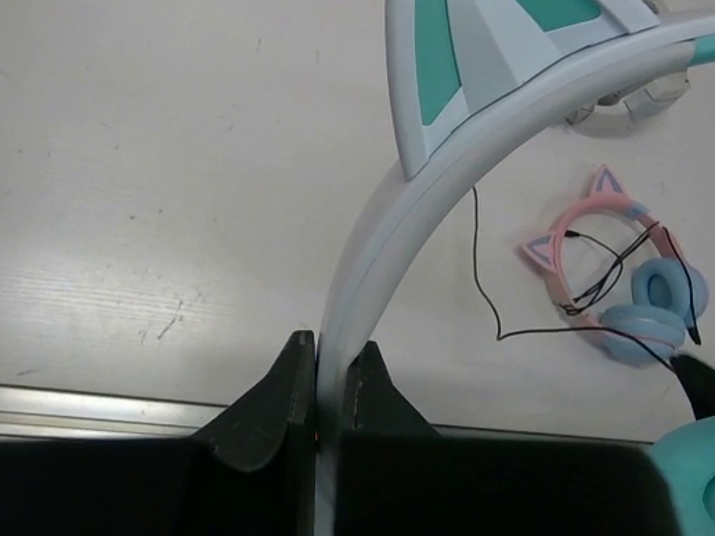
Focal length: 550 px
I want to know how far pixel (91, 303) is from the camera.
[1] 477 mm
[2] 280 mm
1
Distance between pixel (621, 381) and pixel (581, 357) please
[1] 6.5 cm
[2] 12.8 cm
1
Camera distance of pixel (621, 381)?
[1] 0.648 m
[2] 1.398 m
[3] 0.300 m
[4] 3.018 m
1
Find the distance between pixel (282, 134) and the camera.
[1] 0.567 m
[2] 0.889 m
1
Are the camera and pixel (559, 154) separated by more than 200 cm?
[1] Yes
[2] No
2
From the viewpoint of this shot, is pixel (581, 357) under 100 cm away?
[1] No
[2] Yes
2
